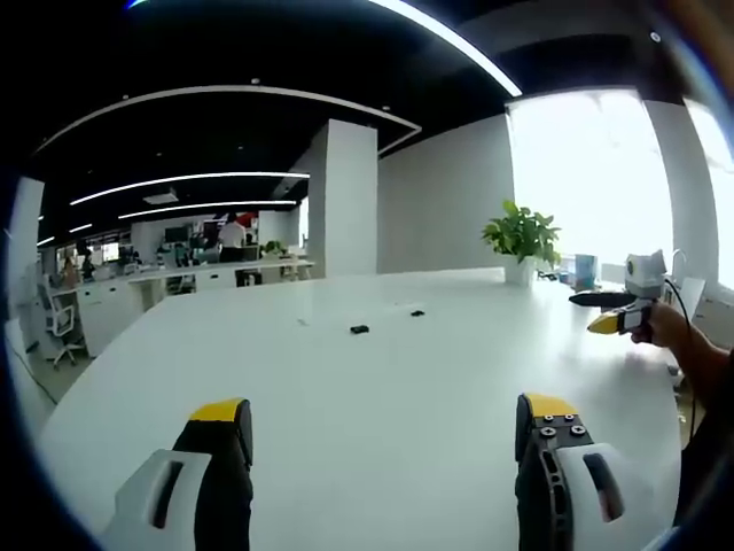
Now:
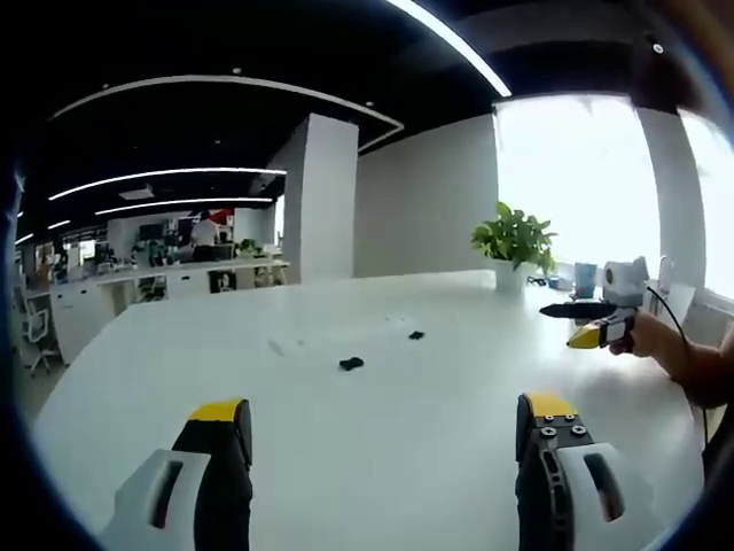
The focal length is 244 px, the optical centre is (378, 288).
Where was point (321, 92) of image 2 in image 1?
[338, 98]
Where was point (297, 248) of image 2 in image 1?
[322, 249]
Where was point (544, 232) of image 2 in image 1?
[548, 227]
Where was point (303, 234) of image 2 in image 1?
[327, 236]
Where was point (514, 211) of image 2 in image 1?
[520, 209]
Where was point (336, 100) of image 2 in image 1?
[353, 105]
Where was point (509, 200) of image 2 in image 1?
[525, 198]
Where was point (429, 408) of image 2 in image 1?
[414, 358]
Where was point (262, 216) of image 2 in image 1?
[286, 218]
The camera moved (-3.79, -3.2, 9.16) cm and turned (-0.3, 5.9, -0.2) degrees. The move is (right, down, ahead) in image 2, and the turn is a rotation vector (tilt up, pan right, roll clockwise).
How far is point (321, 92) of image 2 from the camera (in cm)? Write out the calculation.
Match in image 1: (338, 98)
Lens distortion: too large to triangulate
Depth ~ 193.2 cm
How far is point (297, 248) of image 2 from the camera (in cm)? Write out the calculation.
Match in image 1: (322, 249)
Lens distortion: small
Corrected for the turn = (322, 249) rotated by (0.3, -5.9, 0.2) degrees = (295, 246)
Parallax in x = 295 - 297 = -2 px, too small to triangulate
Depth ~ 256.0 cm
